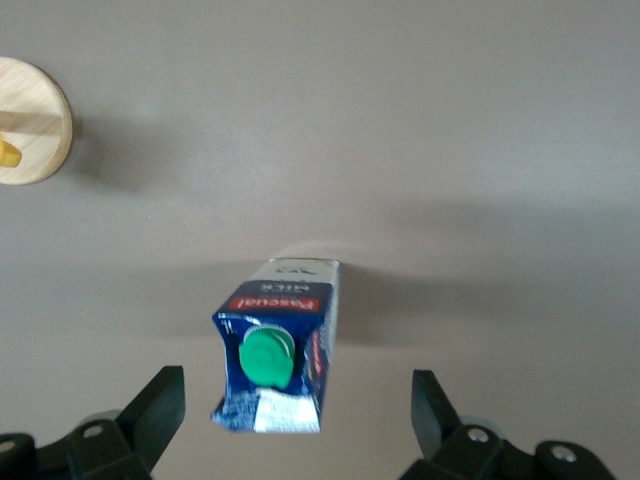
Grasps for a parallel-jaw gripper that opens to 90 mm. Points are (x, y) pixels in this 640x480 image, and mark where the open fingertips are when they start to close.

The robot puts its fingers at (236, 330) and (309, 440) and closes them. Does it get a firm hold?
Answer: No

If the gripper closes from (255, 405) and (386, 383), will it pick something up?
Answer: No

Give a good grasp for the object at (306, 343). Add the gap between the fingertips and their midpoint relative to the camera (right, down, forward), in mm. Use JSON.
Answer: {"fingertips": [[219, 355], [338, 359]], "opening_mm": 78, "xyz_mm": [-29, 73, 251]}

